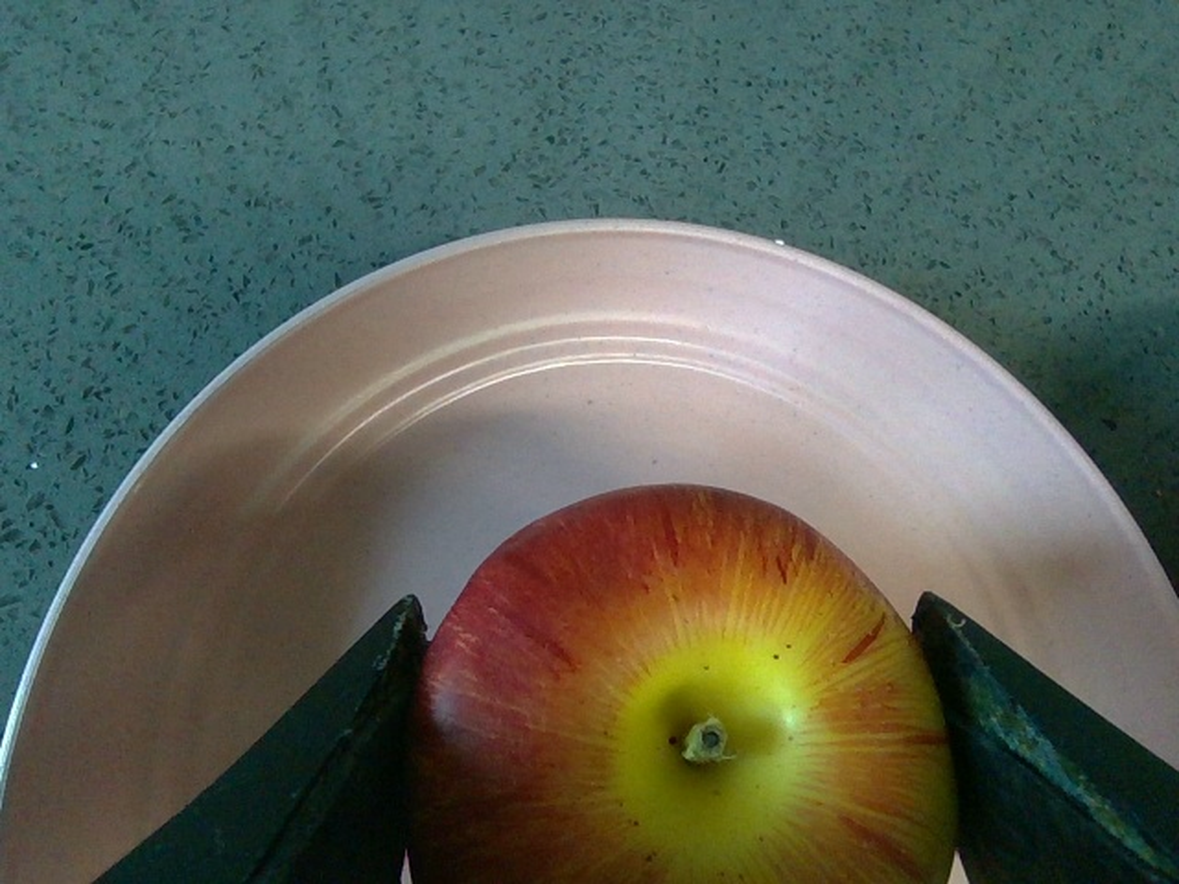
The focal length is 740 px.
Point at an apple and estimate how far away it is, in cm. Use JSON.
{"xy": [682, 610], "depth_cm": 8.0}
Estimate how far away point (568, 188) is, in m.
0.19
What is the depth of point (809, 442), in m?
0.16
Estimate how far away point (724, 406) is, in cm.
16.1
